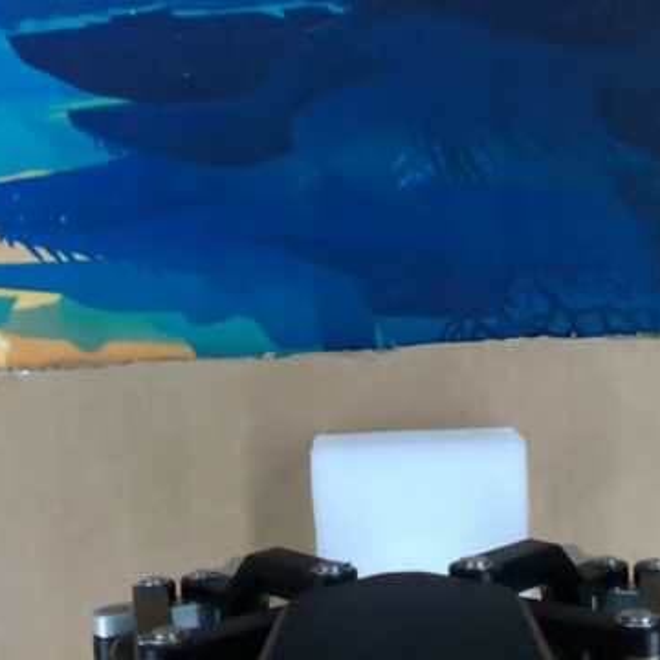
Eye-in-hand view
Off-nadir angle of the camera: 4°
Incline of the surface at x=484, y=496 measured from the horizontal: 8°
